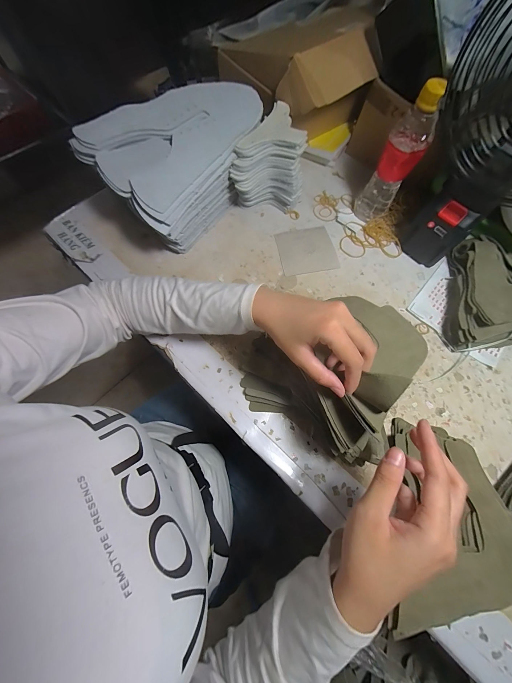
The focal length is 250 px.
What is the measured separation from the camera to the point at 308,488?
1.023 feet

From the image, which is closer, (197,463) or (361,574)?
(361,574)

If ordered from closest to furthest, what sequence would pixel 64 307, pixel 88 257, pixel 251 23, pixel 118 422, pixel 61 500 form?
1. pixel 61 500
2. pixel 118 422
3. pixel 64 307
4. pixel 88 257
5. pixel 251 23

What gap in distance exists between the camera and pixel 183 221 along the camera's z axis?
14.45 inches

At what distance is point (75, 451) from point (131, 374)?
1171 mm

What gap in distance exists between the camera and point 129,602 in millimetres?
155

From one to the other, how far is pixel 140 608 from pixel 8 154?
2.62 metres

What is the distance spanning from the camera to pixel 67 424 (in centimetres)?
20.5

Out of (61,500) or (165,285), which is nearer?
(61,500)

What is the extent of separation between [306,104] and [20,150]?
227.1cm

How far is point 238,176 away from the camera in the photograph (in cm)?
38.4

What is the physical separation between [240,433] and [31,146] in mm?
2434

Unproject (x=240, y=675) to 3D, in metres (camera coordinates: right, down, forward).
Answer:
(-0.014, 0.308, 0.231)

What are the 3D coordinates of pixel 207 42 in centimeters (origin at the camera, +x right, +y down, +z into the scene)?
(-20.7, -127.3, 106.9)

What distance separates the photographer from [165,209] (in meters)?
0.33

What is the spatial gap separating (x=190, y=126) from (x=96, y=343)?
1.133 feet

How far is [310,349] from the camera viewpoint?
0.24 m

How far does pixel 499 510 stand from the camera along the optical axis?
10.81 inches

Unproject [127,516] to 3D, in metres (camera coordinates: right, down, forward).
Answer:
(-0.096, 0.131, 0.188)

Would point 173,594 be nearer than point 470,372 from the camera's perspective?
Yes

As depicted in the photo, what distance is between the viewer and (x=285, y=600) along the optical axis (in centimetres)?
22.9

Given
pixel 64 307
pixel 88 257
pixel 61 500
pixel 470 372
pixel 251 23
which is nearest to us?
pixel 61 500

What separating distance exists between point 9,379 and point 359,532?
0.999 feet
